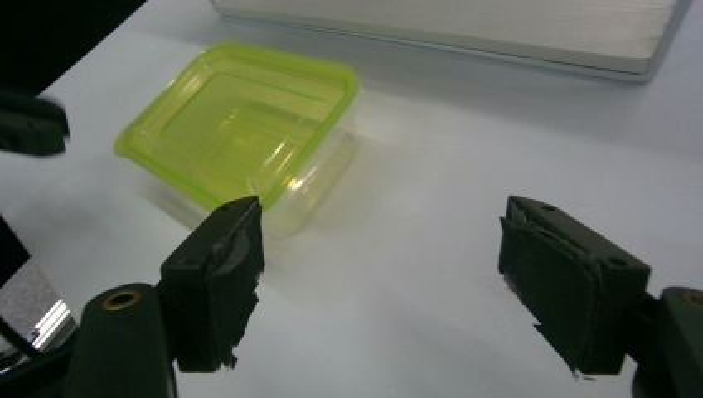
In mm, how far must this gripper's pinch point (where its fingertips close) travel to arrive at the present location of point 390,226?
93

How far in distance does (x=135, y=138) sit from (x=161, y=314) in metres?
0.219

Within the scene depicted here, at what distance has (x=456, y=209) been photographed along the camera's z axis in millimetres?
196

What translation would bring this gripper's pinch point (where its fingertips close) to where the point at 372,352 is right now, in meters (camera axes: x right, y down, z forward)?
(0.001, 0.067, 0.060)

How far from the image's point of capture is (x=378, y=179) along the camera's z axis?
222mm

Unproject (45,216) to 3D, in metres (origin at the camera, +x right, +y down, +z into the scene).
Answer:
(-0.264, 0.015, 0.309)

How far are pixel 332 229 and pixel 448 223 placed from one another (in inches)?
2.63

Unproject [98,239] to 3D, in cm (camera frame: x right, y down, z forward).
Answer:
(-19.4, 3.1, 27.5)

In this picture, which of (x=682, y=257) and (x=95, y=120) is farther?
(x=95, y=120)

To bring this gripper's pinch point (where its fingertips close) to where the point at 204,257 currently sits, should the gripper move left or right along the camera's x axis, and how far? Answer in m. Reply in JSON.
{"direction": "left", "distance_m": 0.037}

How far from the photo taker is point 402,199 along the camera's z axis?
0.210m

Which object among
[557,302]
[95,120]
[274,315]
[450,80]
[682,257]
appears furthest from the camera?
[95,120]

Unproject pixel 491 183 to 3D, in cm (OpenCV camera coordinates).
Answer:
(7.7, -0.8, 19.7)

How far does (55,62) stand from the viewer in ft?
2.547

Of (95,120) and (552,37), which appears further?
(95,120)

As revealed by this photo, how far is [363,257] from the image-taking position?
7.83 inches

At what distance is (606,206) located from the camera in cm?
17.2

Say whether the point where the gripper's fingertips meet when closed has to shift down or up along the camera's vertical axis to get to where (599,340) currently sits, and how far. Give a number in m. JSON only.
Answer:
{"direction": "down", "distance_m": 0.021}

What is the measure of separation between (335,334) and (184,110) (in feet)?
0.625

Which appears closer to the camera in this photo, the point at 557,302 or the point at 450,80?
the point at 557,302

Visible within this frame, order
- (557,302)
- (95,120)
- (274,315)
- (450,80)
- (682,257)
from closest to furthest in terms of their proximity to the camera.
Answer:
(557,302) < (682,257) < (274,315) < (450,80) < (95,120)

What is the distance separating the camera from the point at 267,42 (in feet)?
1.120

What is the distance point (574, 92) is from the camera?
0.209 m

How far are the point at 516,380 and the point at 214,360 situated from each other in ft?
0.428

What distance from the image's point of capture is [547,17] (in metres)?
0.225

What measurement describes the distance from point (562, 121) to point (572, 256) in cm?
16.0

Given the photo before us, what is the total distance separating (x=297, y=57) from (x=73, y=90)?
1.143ft
